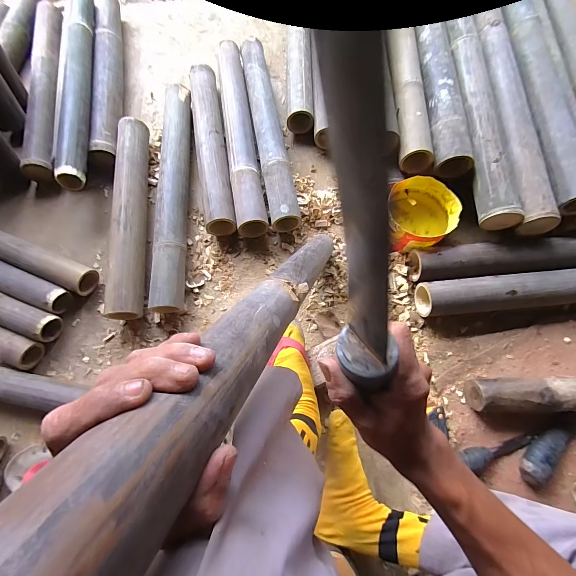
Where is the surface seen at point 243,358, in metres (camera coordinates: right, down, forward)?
(-0.031, 0.048, 0.208)

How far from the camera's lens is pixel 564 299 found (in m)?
0.603

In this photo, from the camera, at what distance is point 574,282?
0.609 meters

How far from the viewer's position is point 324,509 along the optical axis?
1.644 feet

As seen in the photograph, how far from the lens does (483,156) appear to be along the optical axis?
637mm

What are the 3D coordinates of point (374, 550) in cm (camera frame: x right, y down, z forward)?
(13.1, 39.7, 45.9)

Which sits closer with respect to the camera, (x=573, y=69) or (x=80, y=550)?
(x=80, y=550)

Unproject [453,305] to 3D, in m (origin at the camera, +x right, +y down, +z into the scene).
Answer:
(0.331, 0.036, 0.605)

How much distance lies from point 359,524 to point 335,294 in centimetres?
40.3

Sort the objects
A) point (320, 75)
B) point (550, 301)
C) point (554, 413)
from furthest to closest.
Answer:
point (320, 75)
point (550, 301)
point (554, 413)

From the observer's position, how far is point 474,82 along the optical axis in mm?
694

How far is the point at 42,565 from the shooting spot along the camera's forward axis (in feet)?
0.285

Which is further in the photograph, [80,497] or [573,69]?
[573,69]

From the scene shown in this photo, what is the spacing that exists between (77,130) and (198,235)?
33.6 centimetres

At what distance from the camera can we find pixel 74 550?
0.304 ft

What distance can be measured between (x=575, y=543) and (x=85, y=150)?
1.039 m

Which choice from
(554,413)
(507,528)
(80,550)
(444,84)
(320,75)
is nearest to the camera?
(80,550)

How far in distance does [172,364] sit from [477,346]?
65.3 centimetres

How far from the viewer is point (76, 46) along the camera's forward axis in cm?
71.9

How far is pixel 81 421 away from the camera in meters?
0.135

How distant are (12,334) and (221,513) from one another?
2.240 feet

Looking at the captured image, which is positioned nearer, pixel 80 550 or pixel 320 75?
pixel 80 550

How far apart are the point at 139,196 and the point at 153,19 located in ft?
2.076
